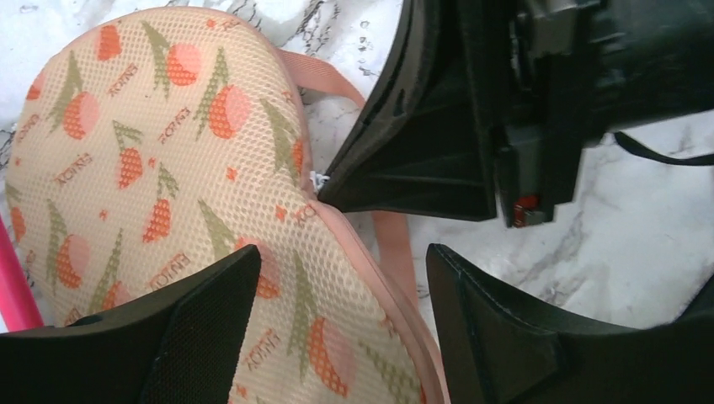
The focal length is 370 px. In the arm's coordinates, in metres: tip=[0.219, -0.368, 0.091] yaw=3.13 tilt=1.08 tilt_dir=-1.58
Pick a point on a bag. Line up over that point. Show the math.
Bag: pixel (159, 170)
Spot straight below the gripper: (342, 251)
Error right in the image ~ -0.093 m
Error up in the image ~ 0.043 m
Image right, in the arm's axes = (cos(yaw), sin(yaw)) = (cos(3.13), sin(3.13)) = (-1.000, 0.012)
Image up, in the arm's axes = (-sin(yaw), cos(yaw)) = (-0.012, -1.000)
Move = error right * image right + error up * image up = -0.093 * (-1.000, 0.012) + 0.043 * (-0.012, -1.000) = (0.092, -0.044) m
New position = tip + move = (0.219, -0.368) + (0.092, -0.044) = (0.311, -0.412) m
Distance to move = sqrt(0.092**2 + (-0.044)**2) = 0.102 m
Already lined up (within 0.02 m)? 0.102 >= 0.02, so no
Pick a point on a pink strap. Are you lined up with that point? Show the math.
Pink strap: pixel (316, 76)
Spot straight below the gripper: (342, 251)
Error right in the image ~ -0.020 m
Error up in the image ~ 0.115 m
Image right, in the arm's axes = (cos(yaw), sin(yaw)) = (cos(3.13), sin(3.13)) = (-1.000, 0.012)
Image up, in the arm's axes = (-sin(yaw), cos(yaw)) = (-0.012, -1.000)
Move = error right * image right + error up * image up = -0.020 * (-1.000, 0.012) + 0.115 * (-0.012, -1.000) = (0.019, -0.115) m
New position = tip + move = (0.219, -0.368) + (0.019, -0.115) = (0.238, -0.483) m
Distance to move = sqrt(0.019**2 + (-0.115)**2) = 0.117 m
Lined up (within 0.02 m)? 0.117 >= 0.02, so no
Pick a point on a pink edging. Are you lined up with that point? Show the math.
Pink edging: pixel (18, 306)
Spot straight below the gripper: (342, 251)
Error right in the image ~ -0.085 m
Error up in the image ~ -0.019 m
Image right, in the arm's axes = (cos(yaw), sin(yaw)) = (cos(3.13), sin(3.13)) = (-1.000, 0.012)
Image up, in the arm's axes = (-sin(yaw), cos(yaw)) = (-0.012, -1.000)
Move = error right * image right + error up * image up = -0.085 * (-1.000, 0.012) + (-0.019) * (-0.012, -1.000) = (0.085, 0.018) m
New position = tip + move = (0.219, -0.368) + (0.085, 0.018) = (0.304, -0.350) m
Distance to move = sqrt(0.085**2 + 0.018**2) = 0.087 m
Lined up (within 0.02 m)? 0.087 >= 0.02, so no
